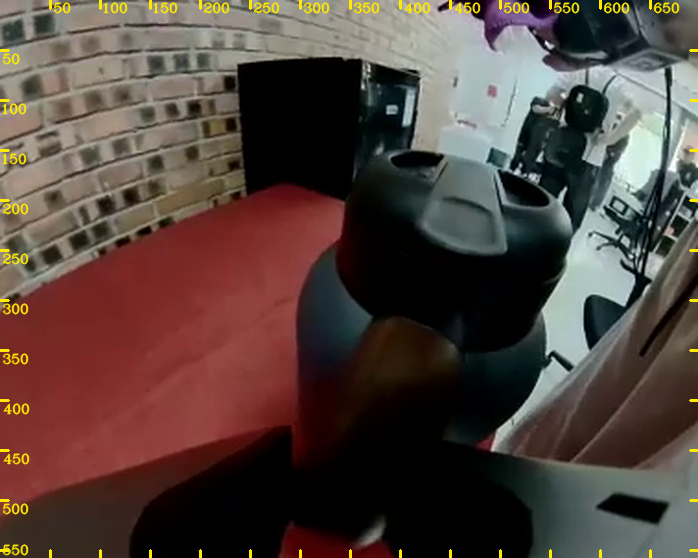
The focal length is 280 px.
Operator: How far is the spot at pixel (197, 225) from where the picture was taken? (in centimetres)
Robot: 47.8
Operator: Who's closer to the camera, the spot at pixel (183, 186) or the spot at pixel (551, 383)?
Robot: spot at pixel (183, 186)
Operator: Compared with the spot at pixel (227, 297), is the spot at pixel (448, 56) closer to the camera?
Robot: no
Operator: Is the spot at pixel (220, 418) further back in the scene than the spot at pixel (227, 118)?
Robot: no
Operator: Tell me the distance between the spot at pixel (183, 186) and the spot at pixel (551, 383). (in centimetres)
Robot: 170.7
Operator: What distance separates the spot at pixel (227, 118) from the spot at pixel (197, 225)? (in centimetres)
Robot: 44.9
